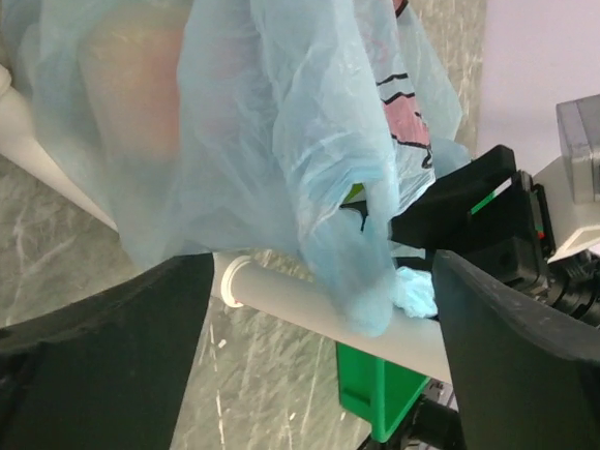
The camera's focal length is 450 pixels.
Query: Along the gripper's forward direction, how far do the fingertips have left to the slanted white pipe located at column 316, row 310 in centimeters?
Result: 2.7 centimetres.
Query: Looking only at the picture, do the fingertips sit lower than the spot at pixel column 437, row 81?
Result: Yes.
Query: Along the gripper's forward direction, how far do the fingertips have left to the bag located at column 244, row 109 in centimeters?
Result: 4.0 centimetres.
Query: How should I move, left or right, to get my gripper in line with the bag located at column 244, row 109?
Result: Left.
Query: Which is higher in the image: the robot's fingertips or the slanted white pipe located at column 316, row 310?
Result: The robot's fingertips.
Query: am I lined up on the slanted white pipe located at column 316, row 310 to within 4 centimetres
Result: No.
